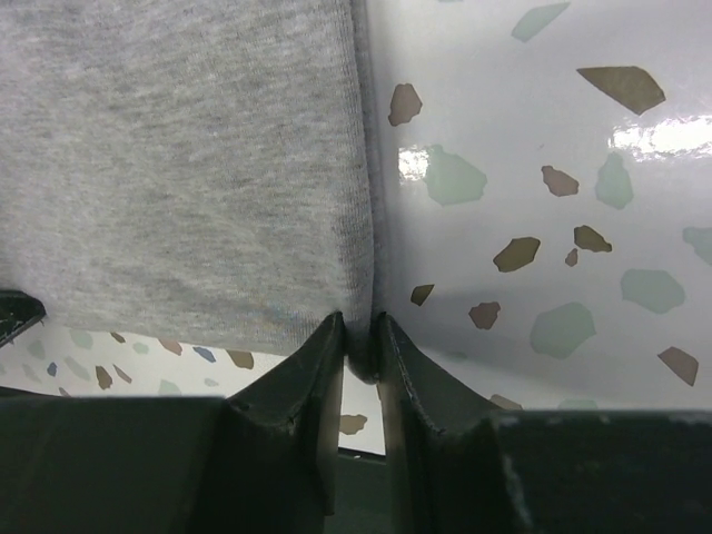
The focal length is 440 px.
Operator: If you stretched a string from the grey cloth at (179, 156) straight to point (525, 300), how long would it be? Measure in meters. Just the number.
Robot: 0.115
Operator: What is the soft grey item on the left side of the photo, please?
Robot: A piece of grey fabric
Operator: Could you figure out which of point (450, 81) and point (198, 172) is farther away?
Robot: point (198, 172)
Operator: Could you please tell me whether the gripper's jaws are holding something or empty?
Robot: Holding something
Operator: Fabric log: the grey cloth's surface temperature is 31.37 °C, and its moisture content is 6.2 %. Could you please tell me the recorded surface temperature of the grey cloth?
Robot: The grey cloth's recorded surface temperature is 31.37 °C.
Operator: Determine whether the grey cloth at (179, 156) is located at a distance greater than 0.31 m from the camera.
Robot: No
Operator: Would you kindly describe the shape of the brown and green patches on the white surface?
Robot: They are irregular, angular shapes like chips of stone.
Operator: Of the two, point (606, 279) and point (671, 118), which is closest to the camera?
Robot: point (671, 118)
